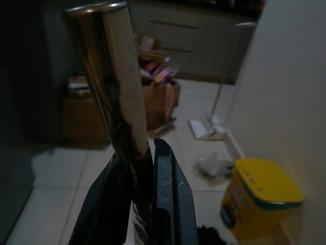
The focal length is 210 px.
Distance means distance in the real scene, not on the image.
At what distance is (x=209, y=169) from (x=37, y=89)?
902mm

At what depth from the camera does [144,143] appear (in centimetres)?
7.3

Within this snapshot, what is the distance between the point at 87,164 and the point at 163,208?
3.659 feet

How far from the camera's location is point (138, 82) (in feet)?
0.210

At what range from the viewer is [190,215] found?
64 mm

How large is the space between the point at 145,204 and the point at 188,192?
24mm

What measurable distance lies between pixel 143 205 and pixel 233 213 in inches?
35.50

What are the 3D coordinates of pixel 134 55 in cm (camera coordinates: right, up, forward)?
(-0.9, 2.0, 6.3)

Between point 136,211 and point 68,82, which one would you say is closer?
point 136,211

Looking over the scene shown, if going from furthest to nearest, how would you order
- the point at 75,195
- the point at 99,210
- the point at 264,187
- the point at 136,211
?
the point at 75,195, the point at 264,187, the point at 136,211, the point at 99,210

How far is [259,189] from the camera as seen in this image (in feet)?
2.418

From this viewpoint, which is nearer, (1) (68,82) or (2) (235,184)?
(2) (235,184)

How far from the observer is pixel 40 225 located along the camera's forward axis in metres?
0.830

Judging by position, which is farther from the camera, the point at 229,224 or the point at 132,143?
the point at 229,224

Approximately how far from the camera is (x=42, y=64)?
872 millimetres

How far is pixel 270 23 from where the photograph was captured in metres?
0.954

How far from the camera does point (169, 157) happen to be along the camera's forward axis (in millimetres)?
81

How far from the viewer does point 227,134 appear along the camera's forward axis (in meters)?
1.329

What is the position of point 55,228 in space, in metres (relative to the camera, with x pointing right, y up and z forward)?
(-0.440, -0.436, 0.827)

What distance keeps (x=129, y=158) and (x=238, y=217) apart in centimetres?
90.0

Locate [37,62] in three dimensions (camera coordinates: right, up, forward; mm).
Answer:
(-534, 241, 866)

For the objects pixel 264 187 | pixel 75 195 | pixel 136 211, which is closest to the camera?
pixel 136 211

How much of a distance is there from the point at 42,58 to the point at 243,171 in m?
0.940
